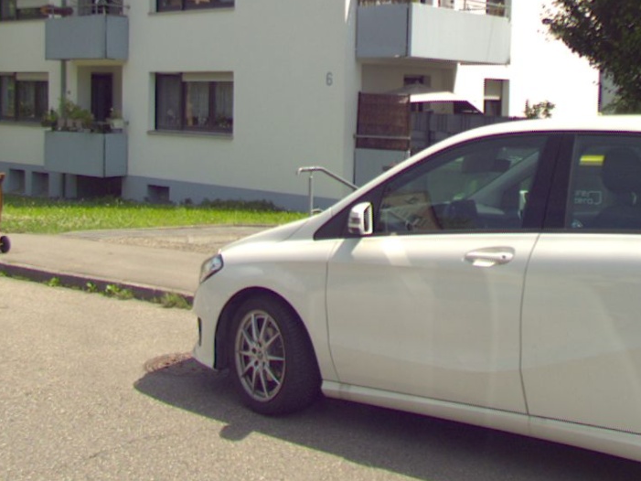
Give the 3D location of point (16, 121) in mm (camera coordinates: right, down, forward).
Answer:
(-8211, -3124, 24246)

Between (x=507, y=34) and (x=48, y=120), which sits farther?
(x=48, y=120)

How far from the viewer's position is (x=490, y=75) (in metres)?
21.4

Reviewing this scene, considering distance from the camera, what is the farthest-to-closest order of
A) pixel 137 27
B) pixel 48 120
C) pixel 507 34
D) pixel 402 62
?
pixel 48 120 > pixel 137 27 > pixel 507 34 > pixel 402 62

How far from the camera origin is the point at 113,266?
10151 mm

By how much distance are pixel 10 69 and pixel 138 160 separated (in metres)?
5.59

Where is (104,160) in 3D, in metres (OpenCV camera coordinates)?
(-4.92, -1.77, 20.62)

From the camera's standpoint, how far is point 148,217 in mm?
17625

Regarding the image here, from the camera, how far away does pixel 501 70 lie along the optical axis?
63.6 feet

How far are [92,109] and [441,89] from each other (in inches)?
352

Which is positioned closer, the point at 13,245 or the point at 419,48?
the point at 13,245

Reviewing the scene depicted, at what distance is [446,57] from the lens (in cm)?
1729

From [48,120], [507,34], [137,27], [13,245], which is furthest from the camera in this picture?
[48,120]

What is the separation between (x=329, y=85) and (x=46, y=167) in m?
8.27

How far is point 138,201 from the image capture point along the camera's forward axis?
20937 millimetres

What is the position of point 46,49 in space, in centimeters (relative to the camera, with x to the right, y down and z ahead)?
(-659, -442, 2136)

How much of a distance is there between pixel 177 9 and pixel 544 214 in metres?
18.9

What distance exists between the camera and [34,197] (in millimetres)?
23761

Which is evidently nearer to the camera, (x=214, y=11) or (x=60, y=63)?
(x=214, y=11)

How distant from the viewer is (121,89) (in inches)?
898

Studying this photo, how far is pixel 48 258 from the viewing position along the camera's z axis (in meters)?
11.0

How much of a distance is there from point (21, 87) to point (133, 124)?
16.0ft

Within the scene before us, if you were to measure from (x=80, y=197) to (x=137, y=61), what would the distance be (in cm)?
404
